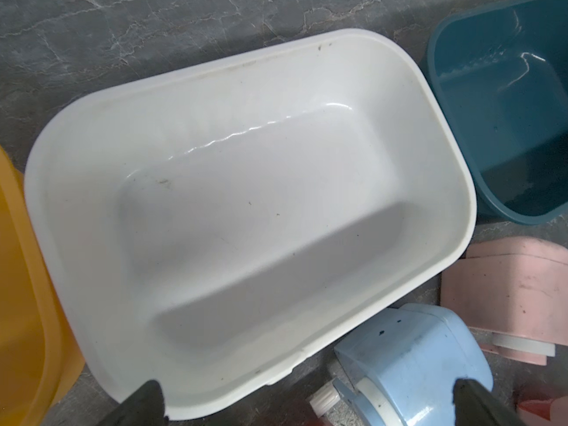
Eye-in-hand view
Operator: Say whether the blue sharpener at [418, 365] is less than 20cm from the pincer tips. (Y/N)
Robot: Y
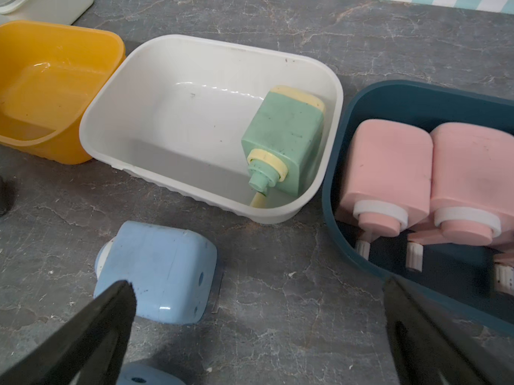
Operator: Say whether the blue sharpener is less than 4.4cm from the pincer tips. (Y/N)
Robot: N
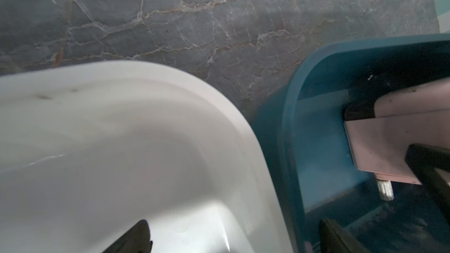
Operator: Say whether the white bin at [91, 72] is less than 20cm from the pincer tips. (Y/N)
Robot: Y
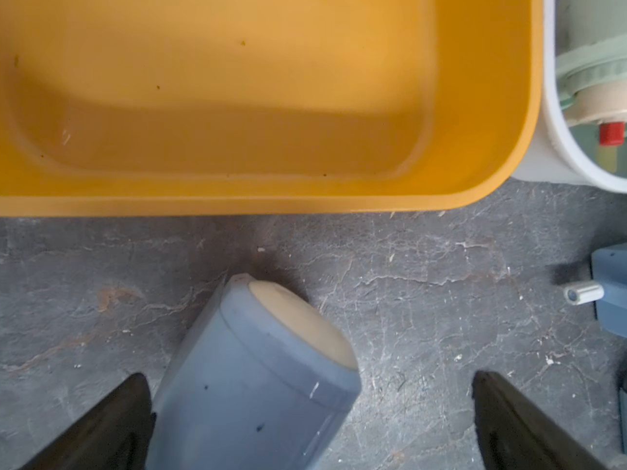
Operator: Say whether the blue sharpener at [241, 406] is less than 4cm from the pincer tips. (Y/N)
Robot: Y
